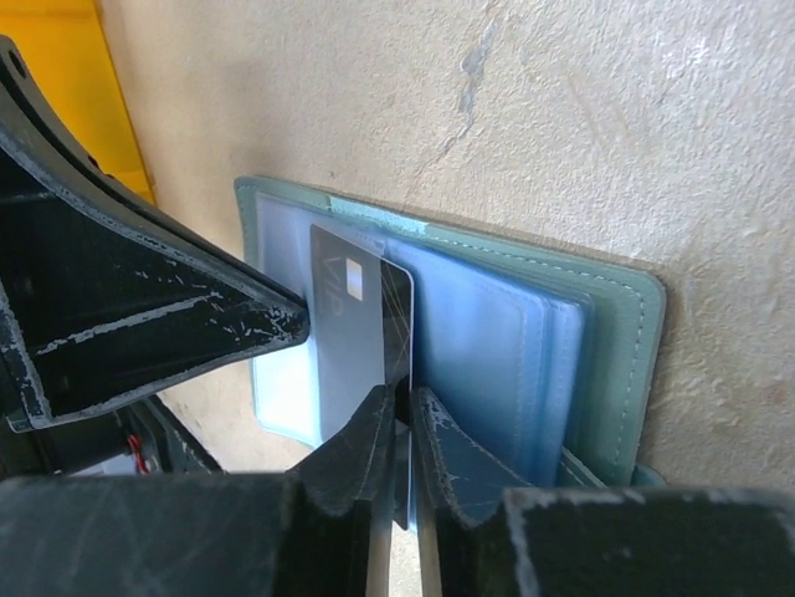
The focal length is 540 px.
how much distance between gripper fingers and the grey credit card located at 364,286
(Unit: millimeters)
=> 34 mm
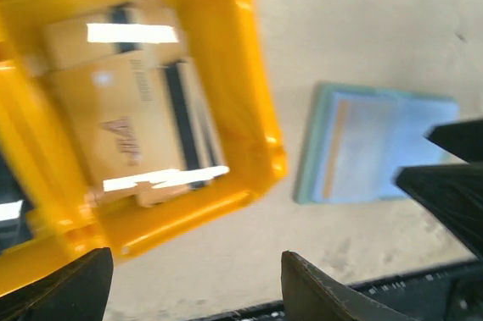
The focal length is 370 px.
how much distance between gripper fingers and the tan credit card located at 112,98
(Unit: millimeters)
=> 119 mm
